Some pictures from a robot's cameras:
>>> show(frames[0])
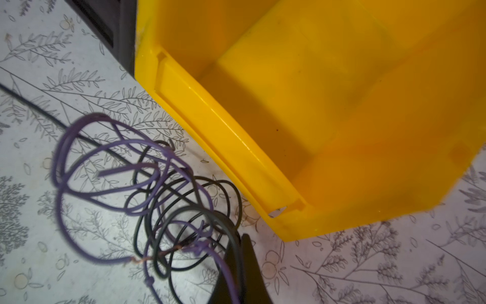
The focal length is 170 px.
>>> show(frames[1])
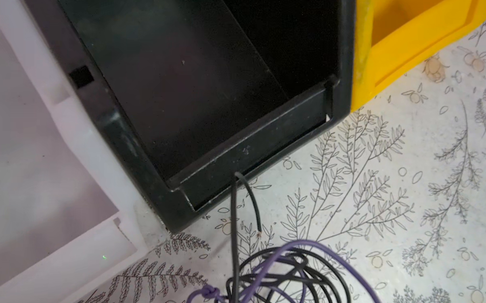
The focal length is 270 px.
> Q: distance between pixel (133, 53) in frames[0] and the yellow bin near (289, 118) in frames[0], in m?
0.103 meters.
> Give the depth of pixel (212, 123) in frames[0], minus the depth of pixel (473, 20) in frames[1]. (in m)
-0.095 meters.
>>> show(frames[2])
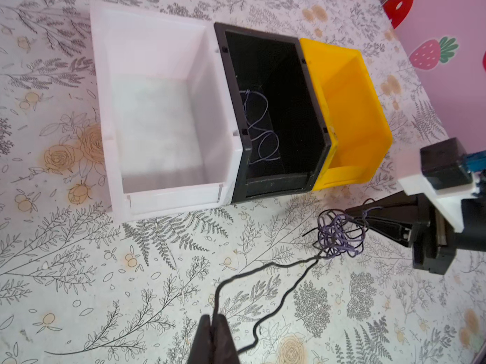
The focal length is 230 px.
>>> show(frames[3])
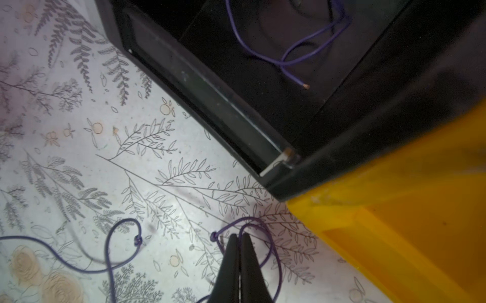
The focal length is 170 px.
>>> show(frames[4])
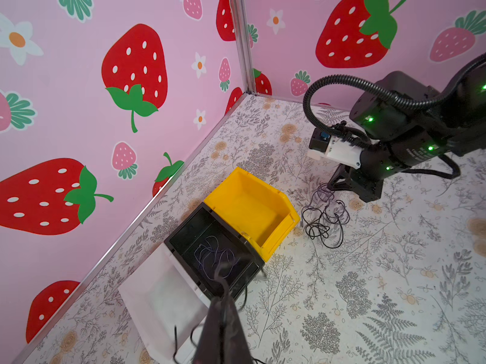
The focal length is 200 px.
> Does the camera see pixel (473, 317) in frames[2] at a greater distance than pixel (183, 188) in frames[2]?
Yes.
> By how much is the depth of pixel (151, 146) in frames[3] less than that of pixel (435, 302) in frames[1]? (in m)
0.043 meters.
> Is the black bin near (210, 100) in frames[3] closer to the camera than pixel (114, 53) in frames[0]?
Yes.
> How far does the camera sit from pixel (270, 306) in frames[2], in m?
0.275 meters.
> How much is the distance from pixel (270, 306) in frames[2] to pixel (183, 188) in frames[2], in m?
0.167 meters.
